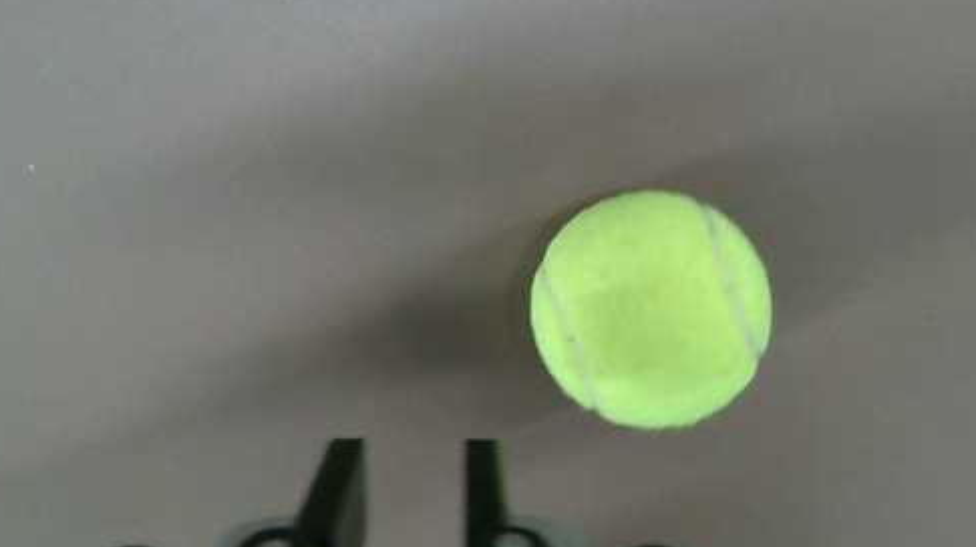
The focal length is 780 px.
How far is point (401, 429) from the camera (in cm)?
26.2
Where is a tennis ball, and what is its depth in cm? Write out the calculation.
Pixel: (653, 308)
Edges: (530, 309), (771, 309)
Size in the image = 771 - 530 = 241 px
Real size ≈ 6.4 cm
Distance = focal length * real size / size in the image = 780 * 6.4 / 241 = 20.7 cm
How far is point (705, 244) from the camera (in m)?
0.202
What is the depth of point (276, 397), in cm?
25.9
